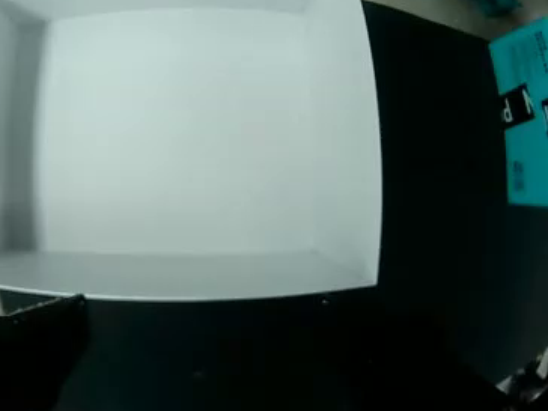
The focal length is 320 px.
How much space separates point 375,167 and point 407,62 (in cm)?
26.3

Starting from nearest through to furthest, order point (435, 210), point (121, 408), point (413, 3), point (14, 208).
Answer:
point (14, 208) < point (121, 408) < point (435, 210) < point (413, 3)

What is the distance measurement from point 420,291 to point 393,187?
15.7cm

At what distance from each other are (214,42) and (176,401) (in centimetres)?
44.5

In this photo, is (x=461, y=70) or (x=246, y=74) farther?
(x=461, y=70)

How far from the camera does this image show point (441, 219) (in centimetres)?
41.6

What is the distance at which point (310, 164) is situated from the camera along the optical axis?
360 millimetres

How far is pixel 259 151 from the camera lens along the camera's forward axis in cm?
34.5

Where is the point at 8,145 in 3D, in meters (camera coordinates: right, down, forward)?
(-0.307, -0.070, 0.272)

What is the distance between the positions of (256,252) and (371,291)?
0.540 ft

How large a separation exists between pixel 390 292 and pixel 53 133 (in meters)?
0.465

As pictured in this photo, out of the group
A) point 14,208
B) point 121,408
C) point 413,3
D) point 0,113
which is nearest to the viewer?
point 0,113

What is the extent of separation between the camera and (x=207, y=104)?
0.328 meters

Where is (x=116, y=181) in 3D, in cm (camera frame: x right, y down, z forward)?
(-16.7, -2.5, 31.0)

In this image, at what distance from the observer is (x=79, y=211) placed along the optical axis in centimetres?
30.2

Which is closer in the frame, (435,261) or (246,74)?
(246,74)

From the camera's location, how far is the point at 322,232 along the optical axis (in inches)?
13.23

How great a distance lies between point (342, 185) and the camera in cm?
28.8

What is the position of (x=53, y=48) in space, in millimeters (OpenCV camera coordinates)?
(-254, -190, 278)

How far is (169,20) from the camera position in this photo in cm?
31.1

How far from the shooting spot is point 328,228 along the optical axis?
1.050 feet

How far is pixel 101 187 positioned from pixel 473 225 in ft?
1.721

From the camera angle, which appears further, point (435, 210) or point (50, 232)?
point (435, 210)
